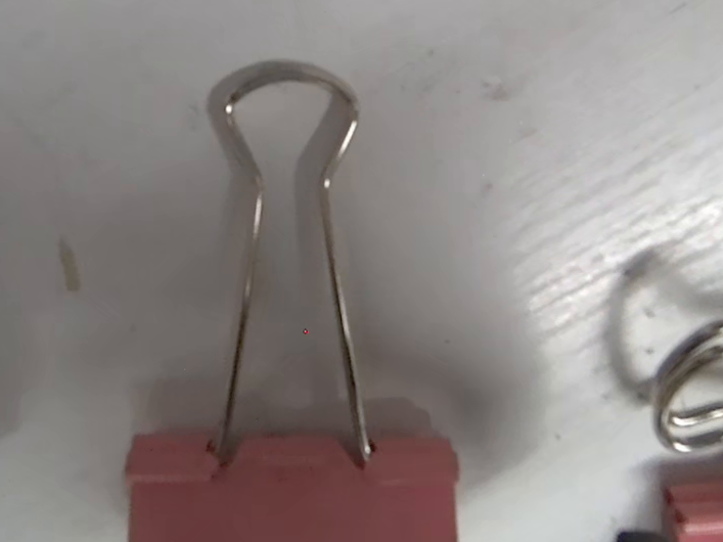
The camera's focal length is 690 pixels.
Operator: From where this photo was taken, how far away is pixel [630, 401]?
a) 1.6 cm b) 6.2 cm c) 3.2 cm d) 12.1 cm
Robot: d
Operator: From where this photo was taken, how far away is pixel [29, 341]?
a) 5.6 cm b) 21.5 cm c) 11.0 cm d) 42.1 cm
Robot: c
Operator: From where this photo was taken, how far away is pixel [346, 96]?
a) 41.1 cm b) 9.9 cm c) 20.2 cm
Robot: b
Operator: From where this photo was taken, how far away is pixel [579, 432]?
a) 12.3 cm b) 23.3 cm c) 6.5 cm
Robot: a
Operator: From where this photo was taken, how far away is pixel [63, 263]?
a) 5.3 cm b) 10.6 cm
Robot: b
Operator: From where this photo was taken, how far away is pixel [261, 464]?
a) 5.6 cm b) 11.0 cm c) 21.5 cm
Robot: b
